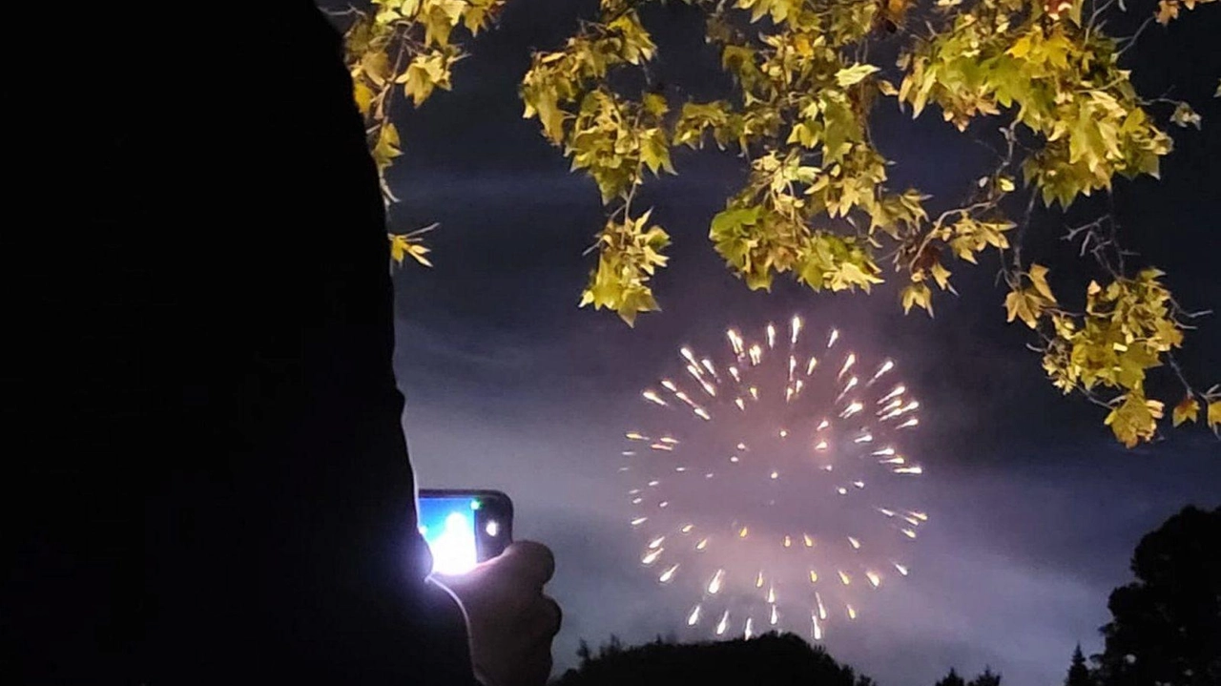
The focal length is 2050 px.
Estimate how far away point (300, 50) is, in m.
1.055
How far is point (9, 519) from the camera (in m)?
0.989
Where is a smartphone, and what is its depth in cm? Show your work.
Location: (465, 527)
Endpoints: (420, 531), (511, 521)
Span in the image = sqrt((511 - 420)^2 + (531 - 521)^2) = 92 px
Real span ≈ 7.3 cm
Distance from the camera = focal length * real span / span in the image = 2050 * 7.3 / 92 = 162.7 cm
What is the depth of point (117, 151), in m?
1.013
